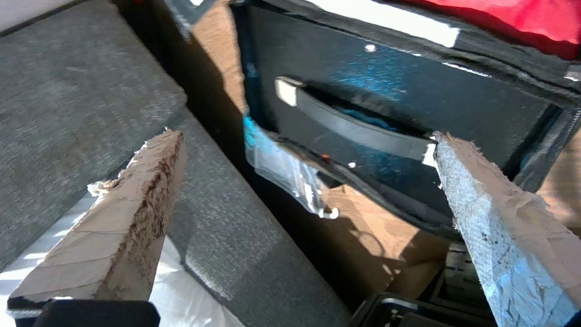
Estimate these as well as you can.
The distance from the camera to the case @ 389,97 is 11.3in.
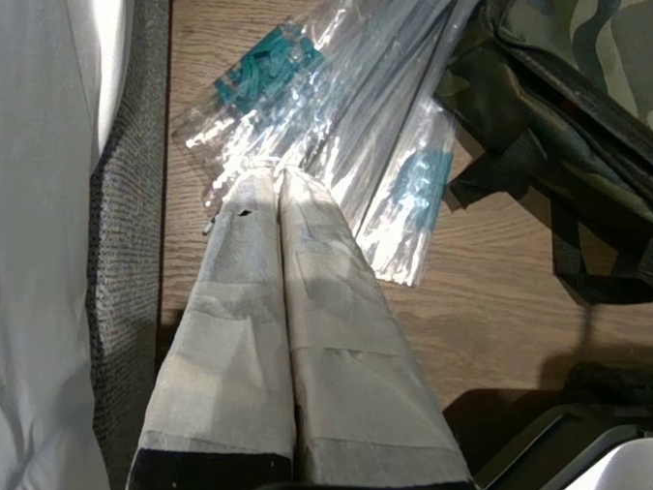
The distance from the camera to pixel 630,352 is 27.7in.
